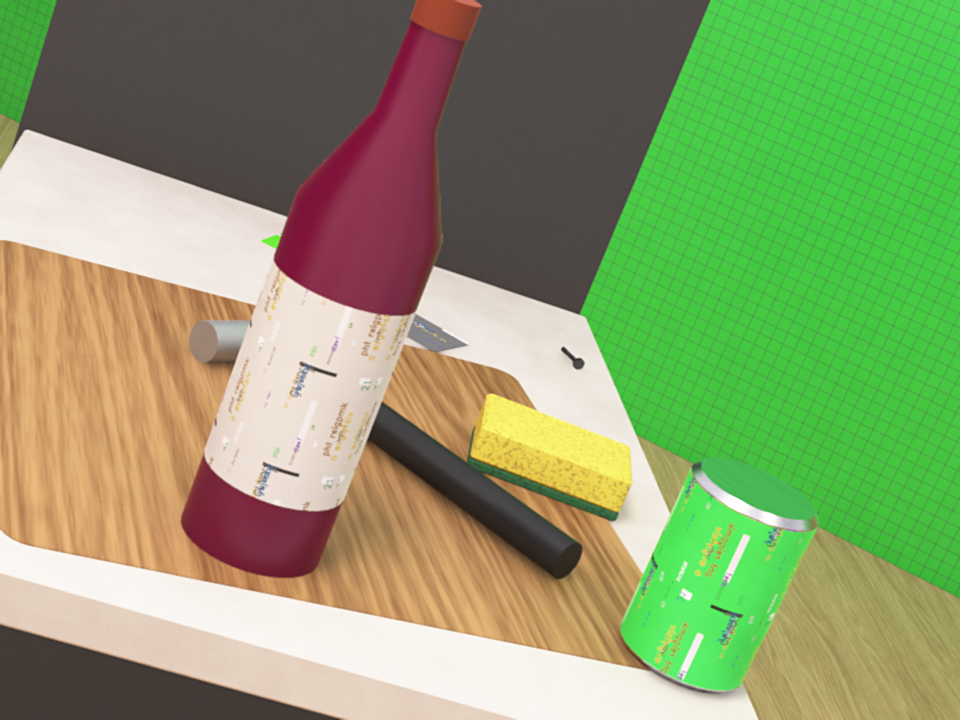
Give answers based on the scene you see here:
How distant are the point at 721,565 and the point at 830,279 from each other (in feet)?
7.788

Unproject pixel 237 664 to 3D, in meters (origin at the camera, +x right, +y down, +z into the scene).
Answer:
(-0.115, 0.144, 0.852)

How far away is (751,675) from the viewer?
8.615 ft

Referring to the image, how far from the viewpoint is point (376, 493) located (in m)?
1.055

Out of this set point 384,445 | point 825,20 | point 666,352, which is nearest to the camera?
point 384,445

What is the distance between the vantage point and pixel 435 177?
0.870 m

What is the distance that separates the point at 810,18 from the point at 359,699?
2525 mm

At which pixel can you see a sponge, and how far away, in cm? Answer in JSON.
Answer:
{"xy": [551, 457], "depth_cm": 114.0}

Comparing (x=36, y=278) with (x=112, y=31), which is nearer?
(x=36, y=278)

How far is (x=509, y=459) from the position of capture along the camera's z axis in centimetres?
114.2

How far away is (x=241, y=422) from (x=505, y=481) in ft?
0.965

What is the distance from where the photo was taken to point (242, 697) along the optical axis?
5.752 feet

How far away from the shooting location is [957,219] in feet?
10.331

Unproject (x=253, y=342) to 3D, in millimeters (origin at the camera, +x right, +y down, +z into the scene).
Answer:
(-112, -9, 886)

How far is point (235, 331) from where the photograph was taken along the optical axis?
1.145m

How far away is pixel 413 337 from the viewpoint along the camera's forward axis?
4.402ft

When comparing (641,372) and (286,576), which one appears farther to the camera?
(641,372)

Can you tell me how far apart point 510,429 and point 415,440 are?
8.1 cm
